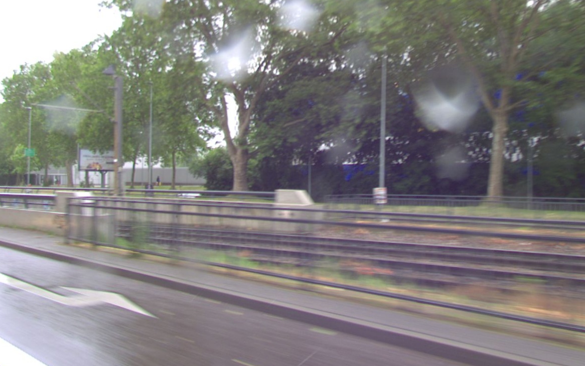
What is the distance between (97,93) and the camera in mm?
46232

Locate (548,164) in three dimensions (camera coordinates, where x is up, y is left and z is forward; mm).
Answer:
(1179, -16598, 31167)

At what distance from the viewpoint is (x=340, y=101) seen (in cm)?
3671

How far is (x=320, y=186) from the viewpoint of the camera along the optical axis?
152 feet

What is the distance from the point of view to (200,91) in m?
42.0

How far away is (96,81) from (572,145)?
40434 millimetres

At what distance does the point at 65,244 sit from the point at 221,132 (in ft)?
120

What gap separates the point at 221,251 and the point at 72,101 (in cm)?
4524

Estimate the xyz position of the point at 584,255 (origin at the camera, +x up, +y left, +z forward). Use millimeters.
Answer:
(-1506, -6287, 10366)

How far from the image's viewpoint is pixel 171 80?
38.9 m

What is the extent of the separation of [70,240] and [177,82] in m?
29.2

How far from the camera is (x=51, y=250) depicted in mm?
10156

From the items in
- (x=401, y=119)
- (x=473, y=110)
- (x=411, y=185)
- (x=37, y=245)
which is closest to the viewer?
(x=37, y=245)

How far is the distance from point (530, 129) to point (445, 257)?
83.1ft

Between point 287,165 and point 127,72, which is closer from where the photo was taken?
point 127,72

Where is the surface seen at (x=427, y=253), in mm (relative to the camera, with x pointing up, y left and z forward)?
(-1570, -3102, 11242)

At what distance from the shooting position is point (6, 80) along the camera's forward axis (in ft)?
231

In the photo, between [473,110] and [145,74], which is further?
[145,74]

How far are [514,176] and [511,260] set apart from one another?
33.0 meters

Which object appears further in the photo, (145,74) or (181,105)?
(145,74)

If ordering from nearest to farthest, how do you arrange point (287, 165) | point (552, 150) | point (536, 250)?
point (536, 250)
point (552, 150)
point (287, 165)

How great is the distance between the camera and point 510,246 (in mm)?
12627

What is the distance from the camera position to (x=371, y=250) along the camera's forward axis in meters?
12.3
